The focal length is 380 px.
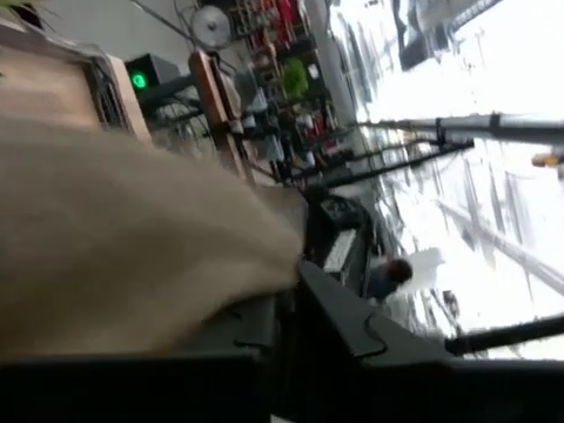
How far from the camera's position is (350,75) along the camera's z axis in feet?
14.74

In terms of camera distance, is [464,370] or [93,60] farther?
[93,60]

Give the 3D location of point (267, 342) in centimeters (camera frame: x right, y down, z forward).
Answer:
(-0.2, 2.2, 6.2)

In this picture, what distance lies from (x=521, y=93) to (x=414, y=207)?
1.93 m

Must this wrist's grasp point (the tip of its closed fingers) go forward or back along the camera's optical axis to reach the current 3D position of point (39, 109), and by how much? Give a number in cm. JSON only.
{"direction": "forward", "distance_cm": 43.2}

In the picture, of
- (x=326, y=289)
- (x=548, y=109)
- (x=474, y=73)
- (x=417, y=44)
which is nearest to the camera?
(x=326, y=289)

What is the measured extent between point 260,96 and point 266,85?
115mm

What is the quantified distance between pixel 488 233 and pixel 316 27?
299.7 cm

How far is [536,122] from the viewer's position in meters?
2.13

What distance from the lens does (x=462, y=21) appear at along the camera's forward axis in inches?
139.37

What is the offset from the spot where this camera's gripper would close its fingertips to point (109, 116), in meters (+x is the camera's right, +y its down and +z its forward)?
(-0.334, -0.201, 0.601)

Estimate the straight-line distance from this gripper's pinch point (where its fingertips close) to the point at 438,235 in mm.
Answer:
4815

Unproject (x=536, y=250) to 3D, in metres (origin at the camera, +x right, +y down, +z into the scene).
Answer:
(2.371, 0.369, 3.648)

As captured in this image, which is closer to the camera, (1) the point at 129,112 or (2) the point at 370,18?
(1) the point at 129,112

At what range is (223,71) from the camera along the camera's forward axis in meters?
1.91

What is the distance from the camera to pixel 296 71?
2.38 meters

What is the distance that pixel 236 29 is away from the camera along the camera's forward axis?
179.22 inches

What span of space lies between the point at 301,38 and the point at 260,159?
10.105ft

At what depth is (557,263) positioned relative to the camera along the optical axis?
11.073 feet

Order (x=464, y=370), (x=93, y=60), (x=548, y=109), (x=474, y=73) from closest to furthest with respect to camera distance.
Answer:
(x=464, y=370)
(x=93, y=60)
(x=548, y=109)
(x=474, y=73)

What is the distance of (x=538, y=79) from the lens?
2636 mm

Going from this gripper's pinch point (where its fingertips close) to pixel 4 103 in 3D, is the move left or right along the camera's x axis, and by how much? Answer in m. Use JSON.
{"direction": "left", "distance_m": 0.371}

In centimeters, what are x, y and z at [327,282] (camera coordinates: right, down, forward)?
(1.1, 1.7, 9.1)

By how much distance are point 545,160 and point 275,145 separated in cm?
236.9

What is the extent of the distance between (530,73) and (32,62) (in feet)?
10.22

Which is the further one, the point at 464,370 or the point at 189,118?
the point at 189,118

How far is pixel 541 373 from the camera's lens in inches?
1.49
